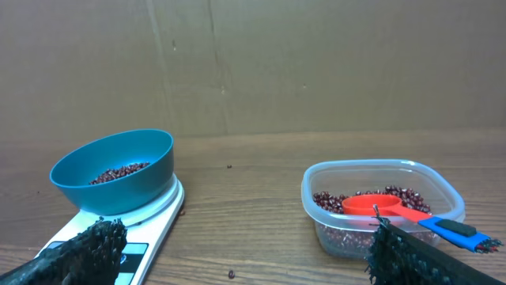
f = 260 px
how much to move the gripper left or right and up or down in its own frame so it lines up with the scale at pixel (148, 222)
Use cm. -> 14cm to the left; 17cm down.
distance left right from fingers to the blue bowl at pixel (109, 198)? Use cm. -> 18cm to the left.
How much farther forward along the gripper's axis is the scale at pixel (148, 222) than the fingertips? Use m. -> 0.20m.
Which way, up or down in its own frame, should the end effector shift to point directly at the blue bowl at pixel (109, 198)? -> Down.
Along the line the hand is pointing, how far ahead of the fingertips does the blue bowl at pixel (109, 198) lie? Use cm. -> 18cm.
